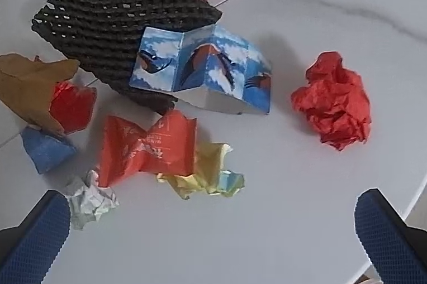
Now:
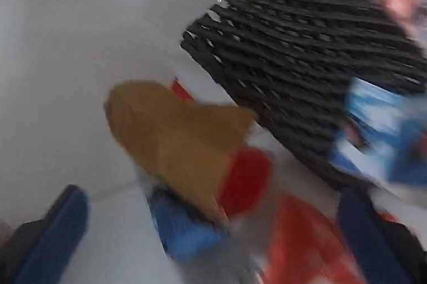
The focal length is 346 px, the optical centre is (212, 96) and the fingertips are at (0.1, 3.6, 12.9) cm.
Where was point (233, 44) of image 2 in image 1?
[63, 22]
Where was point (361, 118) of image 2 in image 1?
[150, 51]
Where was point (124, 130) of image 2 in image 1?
out of view
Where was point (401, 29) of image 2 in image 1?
out of view
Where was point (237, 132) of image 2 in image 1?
[67, 74]
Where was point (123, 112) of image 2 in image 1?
out of view
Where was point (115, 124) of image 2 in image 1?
out of view
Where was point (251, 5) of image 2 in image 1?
out of view
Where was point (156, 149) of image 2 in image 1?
[18, 96]
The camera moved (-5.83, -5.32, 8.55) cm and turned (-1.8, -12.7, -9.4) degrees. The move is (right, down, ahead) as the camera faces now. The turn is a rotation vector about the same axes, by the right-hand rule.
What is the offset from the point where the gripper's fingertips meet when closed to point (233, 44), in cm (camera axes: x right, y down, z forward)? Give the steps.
Match in image 1: (63, 22)
Lens distortion: too large to triangulate
Estimated depth ≈ 17.5 cm
Right of the camera = (x - centre x) * depth / focal length = (233 - 212) * 17.5 / 346 = 1.1 cm
Down from the camera = (y - centre y) * depth / focal length = (44 - 96) * 17.5 / 346 = -2.6 cm
Offset = (right, down, depth) - fingertips = (1.1, -2.6, 17.5) - (0.1, 3.6, 12.9) = (1.0, -6.2, 4.6) cm
Between the fingers? no
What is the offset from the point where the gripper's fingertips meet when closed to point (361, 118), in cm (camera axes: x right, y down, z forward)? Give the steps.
Match in image 1: (150, 51)
Lens distortion: too large to triangulate
Estimated depth ≈ 16.1 cm
Right of the camera ≈ 7.5 cm
Down from the camera ≈ 1.1 cm
Offset = (right, down, depth) - fingertips = (7.5, 1.1, 16.1) - (0.1, 3.6, 12.9) = (7.4, -2.5, 3.2) cm
Between the fingers? no
